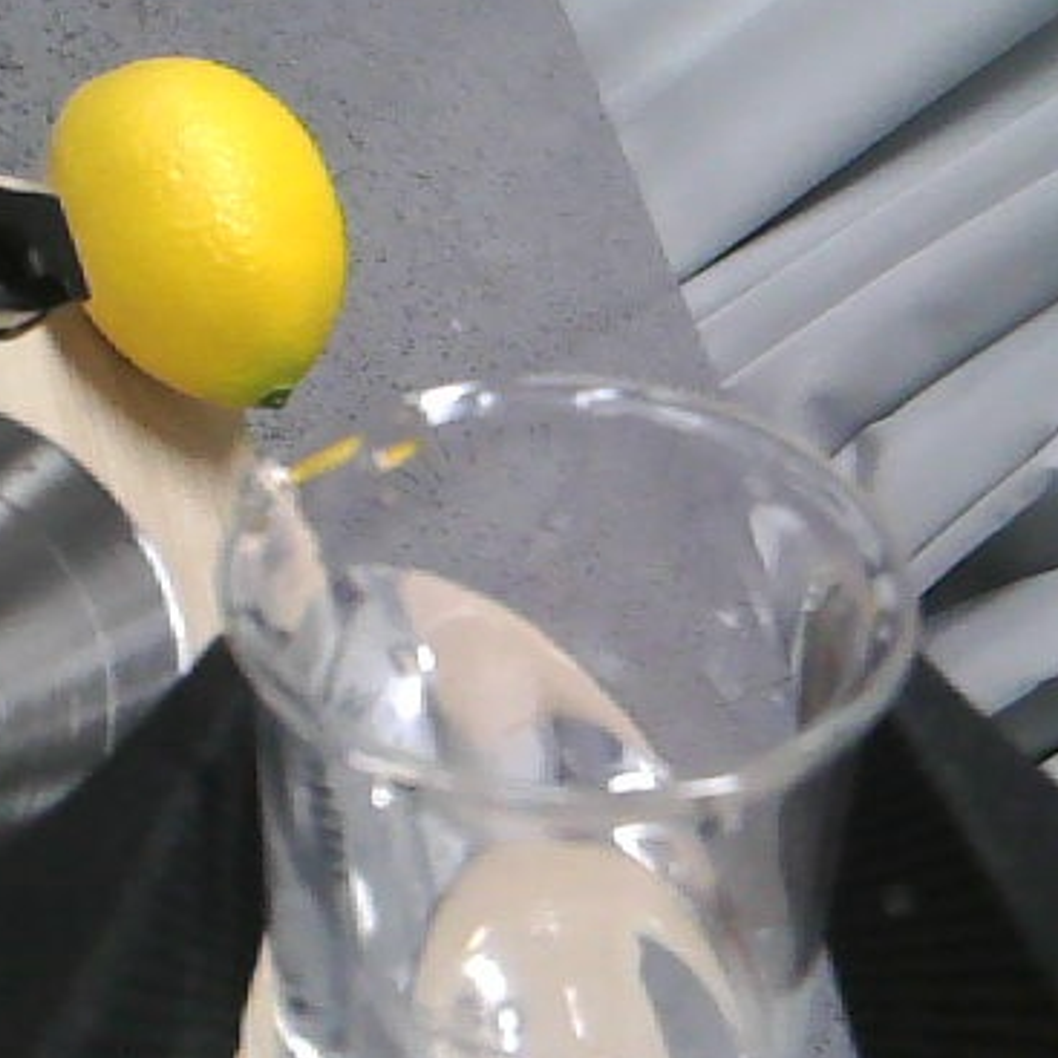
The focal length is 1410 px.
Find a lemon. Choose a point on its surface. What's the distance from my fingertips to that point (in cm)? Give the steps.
Where the fingertips would meet: pixel (572, 730), depth ≈ 11.7 cm
Lemon: pixel (191, 183), depth ≈ 30.6 cm
Ahead = object depth − fingertip depth = 30.6 − 11.7 = 18.9 cm
Right of the fingertips ≈ -8.1 cm
Down from the fingertips ≈ -6.7 cm
Distance = √(ahead² + right² + down²) = √(18.9² + (-8.1)² + (-6.7)²) = 21.6 cm
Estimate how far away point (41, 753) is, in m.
0.13
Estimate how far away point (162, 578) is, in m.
0.14
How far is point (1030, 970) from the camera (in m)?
0.07
